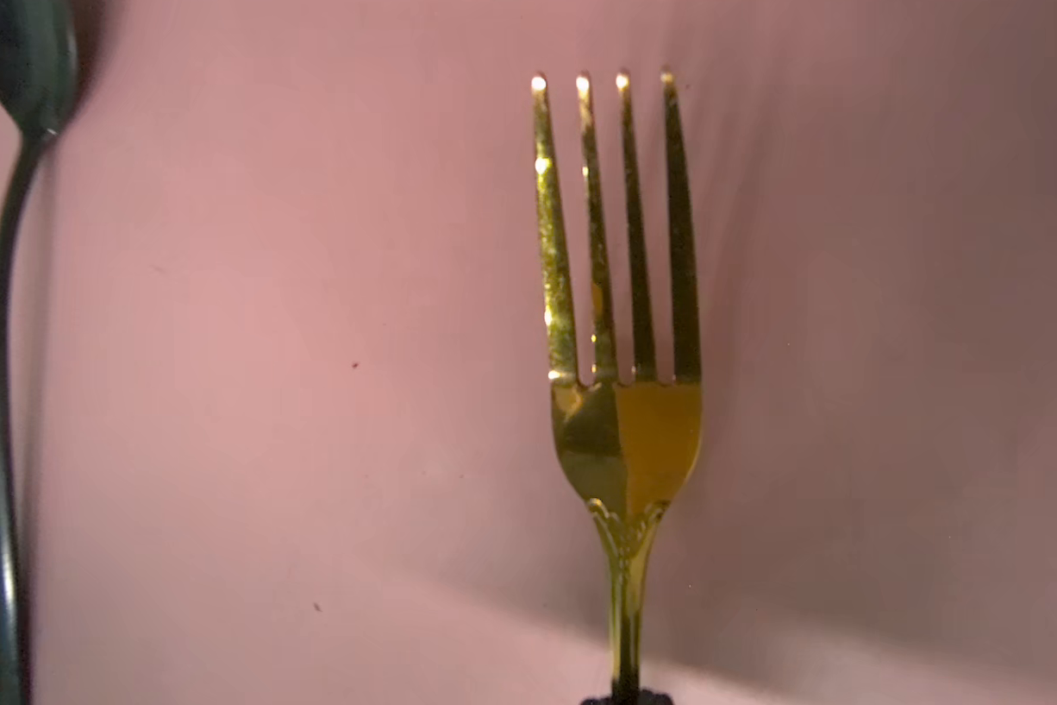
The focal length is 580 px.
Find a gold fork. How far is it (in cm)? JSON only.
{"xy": [623, 430], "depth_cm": 8.5}
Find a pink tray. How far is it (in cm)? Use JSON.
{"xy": [1043, 559], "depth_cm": 9.7}
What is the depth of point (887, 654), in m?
0.105
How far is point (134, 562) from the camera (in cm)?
13.5
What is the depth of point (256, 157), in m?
0.106
